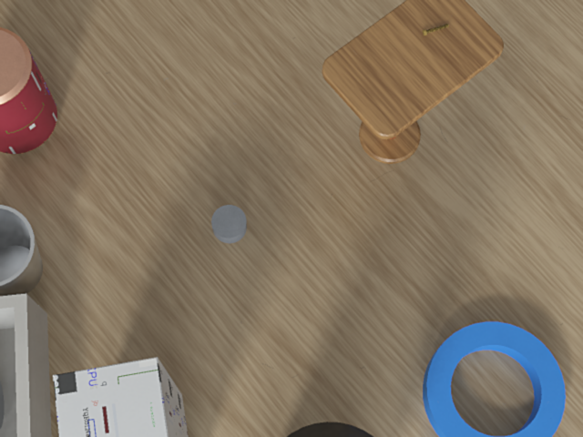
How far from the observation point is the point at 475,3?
3.076 ft

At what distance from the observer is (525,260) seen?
0.86 meters

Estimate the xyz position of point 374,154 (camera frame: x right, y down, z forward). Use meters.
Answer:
(0.076, -0.059, 0.878)

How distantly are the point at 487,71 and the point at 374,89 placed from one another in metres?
0.23

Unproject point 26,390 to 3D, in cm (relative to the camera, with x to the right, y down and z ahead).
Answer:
(-20.4, 13.2, 73.9)

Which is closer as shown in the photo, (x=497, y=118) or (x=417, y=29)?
(x=417, y=29)

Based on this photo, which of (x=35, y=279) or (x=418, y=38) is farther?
(x=35, y=279)

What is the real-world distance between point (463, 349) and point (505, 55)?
0.30m

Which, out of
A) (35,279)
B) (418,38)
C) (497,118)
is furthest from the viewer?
(497,118)

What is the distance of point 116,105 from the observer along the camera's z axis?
0.90 metres

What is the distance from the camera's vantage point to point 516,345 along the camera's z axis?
81.0 centimetres

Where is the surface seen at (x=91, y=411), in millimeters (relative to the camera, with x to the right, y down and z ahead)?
(-130, 125, 622)

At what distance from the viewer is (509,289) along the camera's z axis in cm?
85.0

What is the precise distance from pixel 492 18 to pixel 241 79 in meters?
0.25

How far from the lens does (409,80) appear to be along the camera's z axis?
73.4 cm

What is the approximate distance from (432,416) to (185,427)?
0.20 meters

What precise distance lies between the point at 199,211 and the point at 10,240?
16.7 centimetres

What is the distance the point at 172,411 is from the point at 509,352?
30.5 cm

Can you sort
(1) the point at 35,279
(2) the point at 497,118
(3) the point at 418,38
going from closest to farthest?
(3) the point at 418,38 < (1) the point at 35,279 < (2) the point at 497,118

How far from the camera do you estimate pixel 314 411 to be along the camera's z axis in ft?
2.67

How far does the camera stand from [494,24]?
0.93m

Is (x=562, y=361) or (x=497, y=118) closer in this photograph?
(x=562, y=361)

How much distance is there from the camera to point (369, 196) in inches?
34.40
